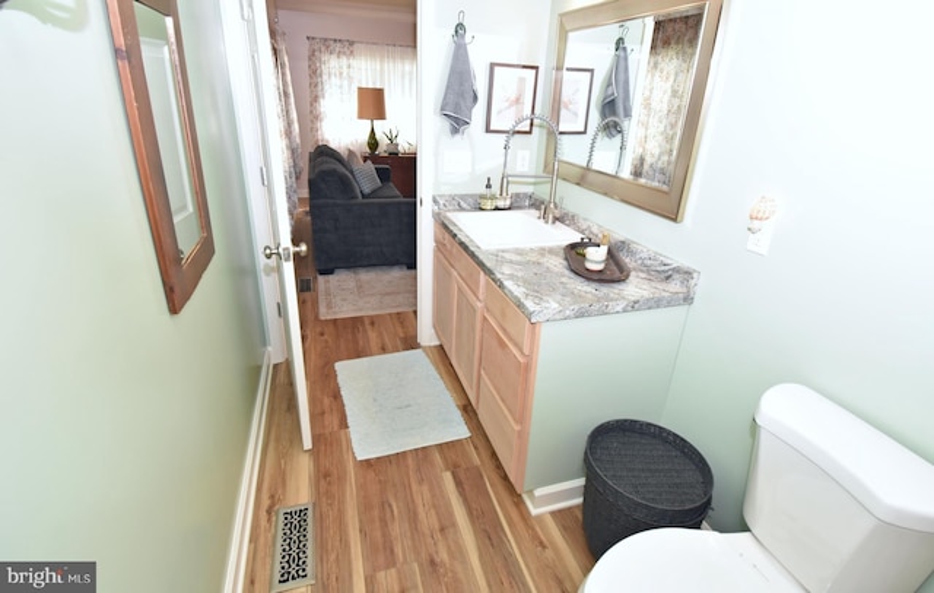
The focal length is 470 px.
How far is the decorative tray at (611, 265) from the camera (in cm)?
169.3
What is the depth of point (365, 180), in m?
4.451
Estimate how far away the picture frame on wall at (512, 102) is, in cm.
242.4
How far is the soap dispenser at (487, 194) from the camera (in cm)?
250.4
